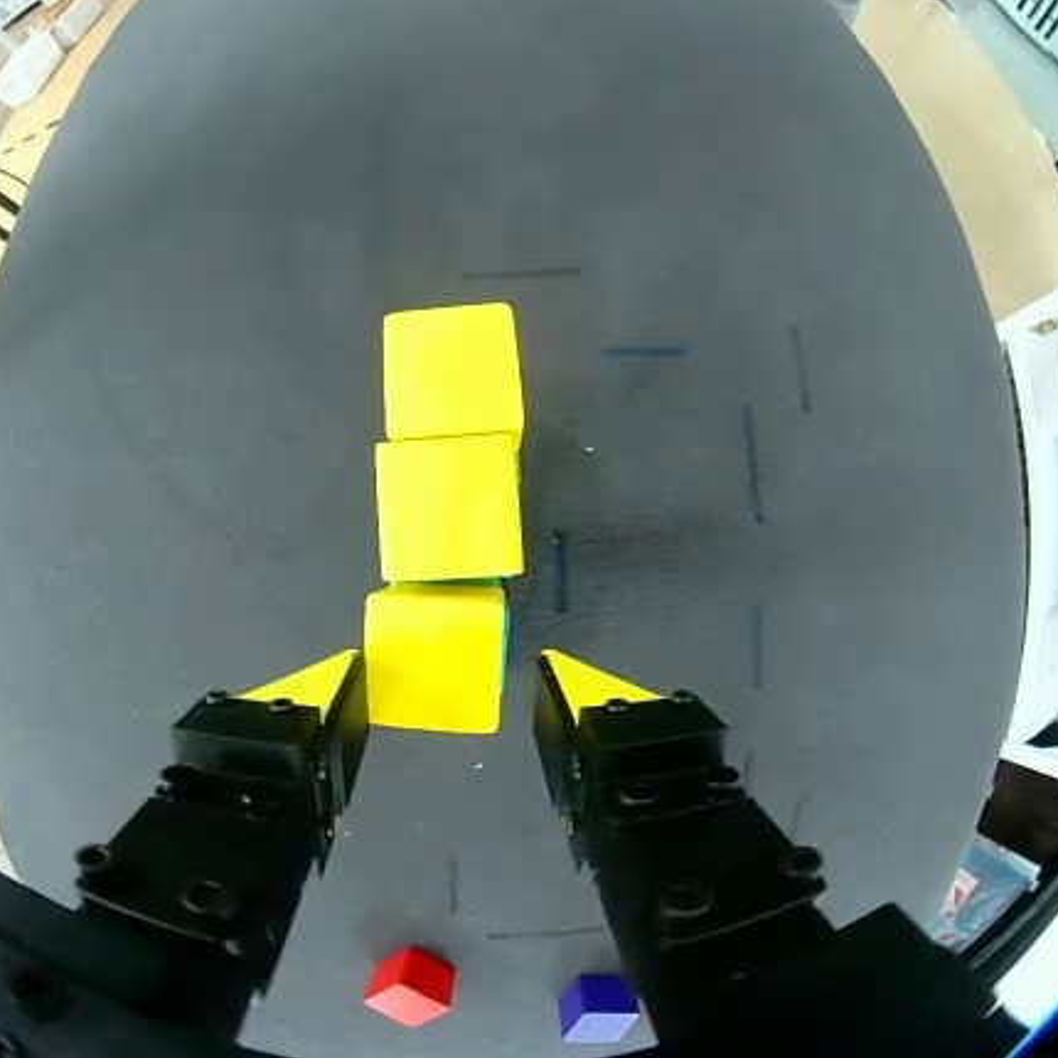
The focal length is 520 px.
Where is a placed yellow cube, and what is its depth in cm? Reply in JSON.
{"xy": [449, 357], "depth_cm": 11.3}
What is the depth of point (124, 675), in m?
0.198
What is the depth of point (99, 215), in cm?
23.6
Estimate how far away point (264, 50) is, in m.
0.245
